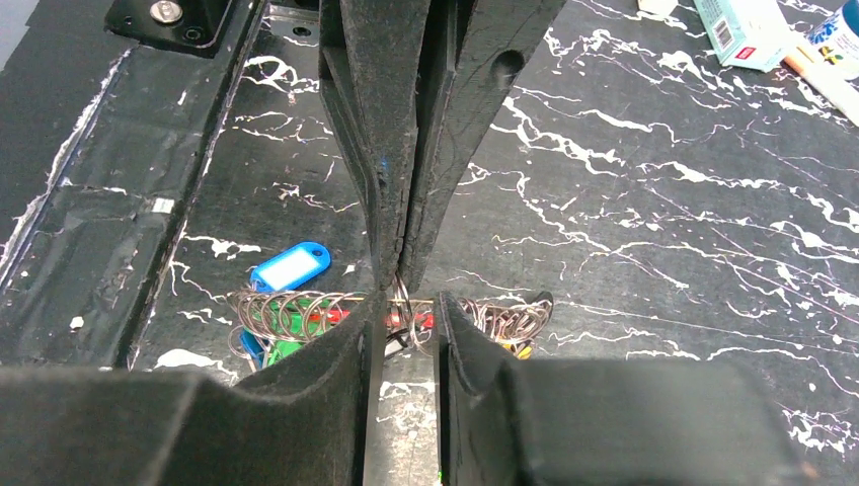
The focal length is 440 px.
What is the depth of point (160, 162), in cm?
26.3
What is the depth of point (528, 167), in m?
0.315
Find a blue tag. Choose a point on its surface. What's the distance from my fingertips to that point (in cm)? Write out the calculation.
Where the fingertips would meet: pixel (407, 299), depth ≈ 14.9 cm
Blue tag: pixel (302, 262), depth ≈ 24.6 cm
Forward = object depth - fingertip depth = 24.6 - 14.9 = 9.7 cm
Right of the fingertips ≈ -6.4 cm
Down from the fingertips ≈ -0.9 cm
Straight-line distance = sqrt(forward^2 + right^2 + down^2) = sqrt(9.7^2 + (-6.4)^2 + (-0.9)^2) = 11.7 cm
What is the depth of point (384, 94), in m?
0.105
